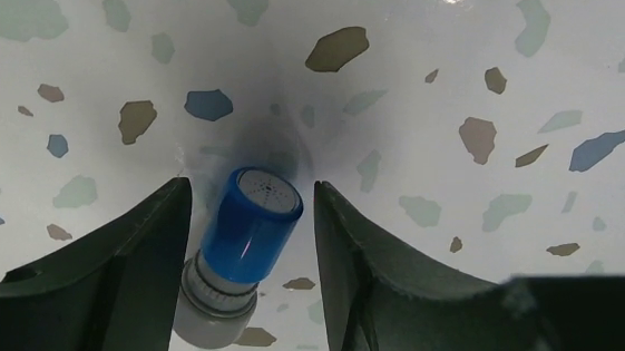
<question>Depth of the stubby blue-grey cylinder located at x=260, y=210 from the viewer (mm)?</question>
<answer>128 millimetres</answer>
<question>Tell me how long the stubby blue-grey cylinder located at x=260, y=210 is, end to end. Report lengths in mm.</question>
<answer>36 millimetres</answer>
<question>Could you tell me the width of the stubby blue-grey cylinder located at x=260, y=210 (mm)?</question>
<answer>23 millimetres</answer>
